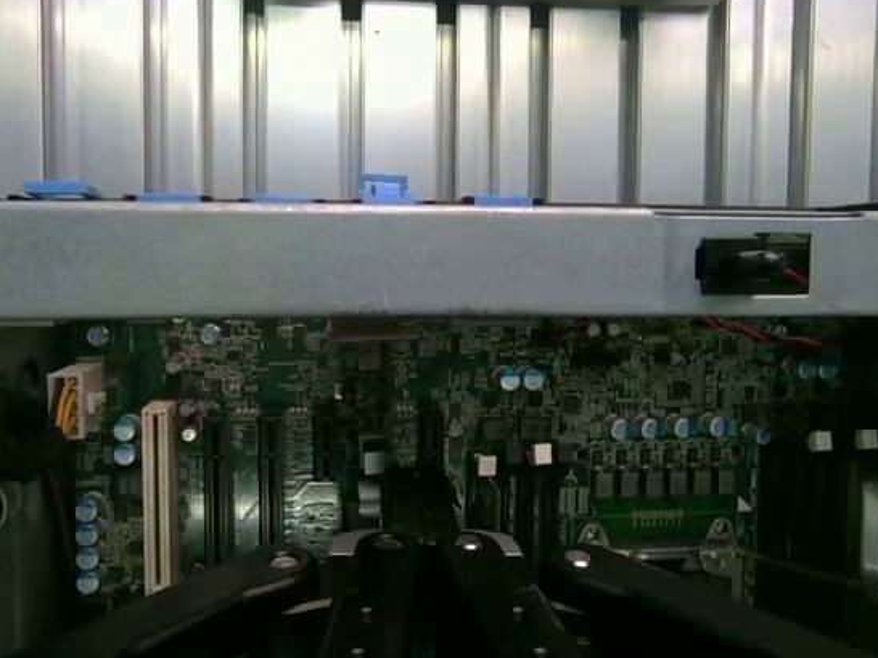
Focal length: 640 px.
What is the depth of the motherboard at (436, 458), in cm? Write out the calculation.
Real size ≈ 27.2 cm
Endpoints: (76, 462), (757, 455)
Size in the image = √((757 - 76)² + (462 - 455)²) = 681 px
Depth = focal length × real size / size in the image = 640 × 27.2 / 681 = 25.6 cm
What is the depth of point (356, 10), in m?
0.260
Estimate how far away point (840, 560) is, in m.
0.265
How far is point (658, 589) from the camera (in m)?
0.090
